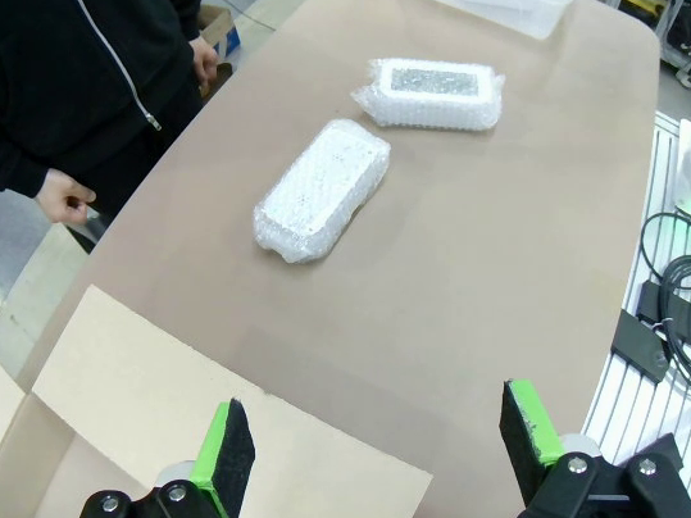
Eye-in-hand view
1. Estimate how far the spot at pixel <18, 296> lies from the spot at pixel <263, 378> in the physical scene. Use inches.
63.1
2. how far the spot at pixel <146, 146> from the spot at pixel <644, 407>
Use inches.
33.7
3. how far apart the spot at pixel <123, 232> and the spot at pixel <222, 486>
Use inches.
19.9
